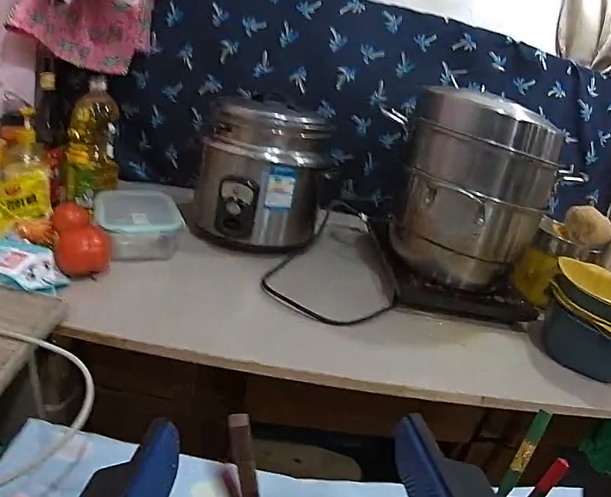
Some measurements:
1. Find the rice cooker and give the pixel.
(262,175)
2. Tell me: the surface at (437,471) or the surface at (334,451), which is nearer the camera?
The surface at (437,471).
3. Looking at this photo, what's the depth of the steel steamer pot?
68.6 cm.
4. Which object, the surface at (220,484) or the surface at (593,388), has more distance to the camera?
The surface at (593,388).
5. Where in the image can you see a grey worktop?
(360,333)
